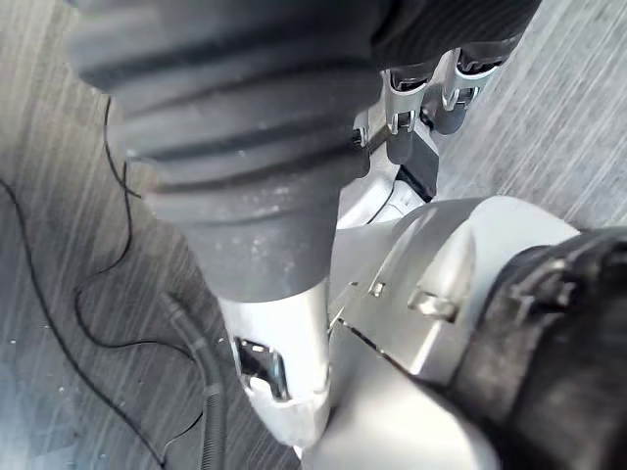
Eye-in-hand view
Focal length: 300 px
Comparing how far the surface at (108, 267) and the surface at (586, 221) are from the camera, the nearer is the surface at (586, 221).
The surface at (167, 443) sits 82.5 cm from the camera.
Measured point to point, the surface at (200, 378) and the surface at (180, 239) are 36.7 cm apart.
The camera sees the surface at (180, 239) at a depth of 72.3 cm.
